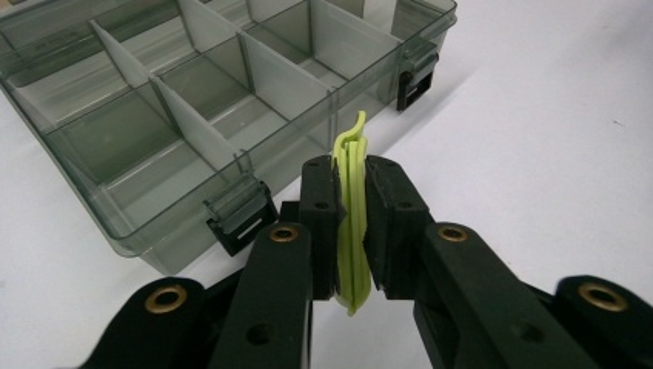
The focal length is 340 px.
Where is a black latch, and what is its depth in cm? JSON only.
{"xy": [244, 211], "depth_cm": 12.8}
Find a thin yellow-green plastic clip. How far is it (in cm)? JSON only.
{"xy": [350, 146], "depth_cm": 9.7}
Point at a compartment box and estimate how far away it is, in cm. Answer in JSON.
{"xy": [216, 106], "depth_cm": 18.2}
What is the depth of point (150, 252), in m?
0.11
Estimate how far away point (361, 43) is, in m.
0.18
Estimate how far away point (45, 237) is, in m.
0.15
